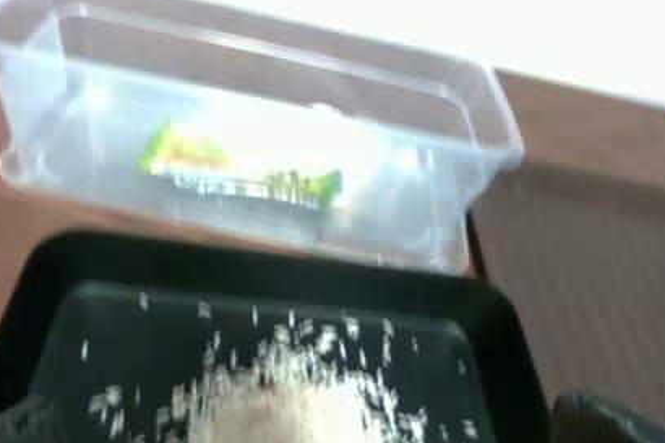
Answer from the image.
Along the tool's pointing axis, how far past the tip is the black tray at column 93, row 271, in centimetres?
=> 18.5 cm
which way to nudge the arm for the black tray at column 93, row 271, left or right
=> left
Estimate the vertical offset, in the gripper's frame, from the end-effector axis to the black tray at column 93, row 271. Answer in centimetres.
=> down: 7.7 cm
